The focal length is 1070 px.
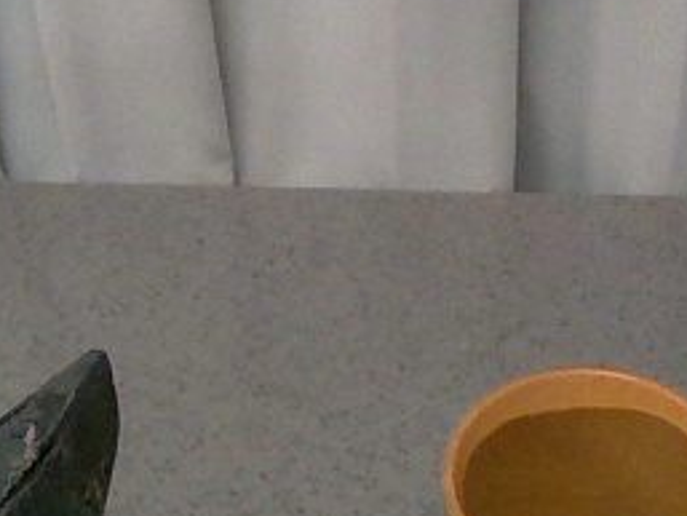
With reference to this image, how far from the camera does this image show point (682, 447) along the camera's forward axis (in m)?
0.312

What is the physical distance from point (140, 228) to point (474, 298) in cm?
19.7

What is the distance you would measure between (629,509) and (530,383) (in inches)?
2.41

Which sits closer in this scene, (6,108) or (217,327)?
(217,327)

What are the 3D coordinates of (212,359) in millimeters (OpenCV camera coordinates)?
(-62, 48, 529)

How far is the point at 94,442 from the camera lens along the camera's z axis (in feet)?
0.325

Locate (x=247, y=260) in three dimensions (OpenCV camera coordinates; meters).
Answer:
(-0.051, 0.001, 0.588)

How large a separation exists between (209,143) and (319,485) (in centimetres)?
25.1

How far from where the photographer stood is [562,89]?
62.4 cm

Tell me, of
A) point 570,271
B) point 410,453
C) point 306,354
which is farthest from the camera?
point 570,271

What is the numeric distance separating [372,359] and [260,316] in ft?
0.218

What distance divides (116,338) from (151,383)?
4.0 cm

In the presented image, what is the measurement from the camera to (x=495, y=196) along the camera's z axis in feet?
2.047

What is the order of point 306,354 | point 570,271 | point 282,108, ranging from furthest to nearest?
point 282,108, point 570,271, point 306,354

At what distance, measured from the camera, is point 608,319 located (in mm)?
533

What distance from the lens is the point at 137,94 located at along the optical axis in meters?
0.614

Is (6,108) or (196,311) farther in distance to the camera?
(6,108)

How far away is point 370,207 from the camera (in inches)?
24.43

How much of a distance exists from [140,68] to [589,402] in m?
0.369

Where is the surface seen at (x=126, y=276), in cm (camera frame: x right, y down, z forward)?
(-11.4, 0.9, 58.4)

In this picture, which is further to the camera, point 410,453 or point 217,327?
point 217,327

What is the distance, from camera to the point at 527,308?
542 millimetres

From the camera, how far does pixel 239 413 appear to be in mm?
498
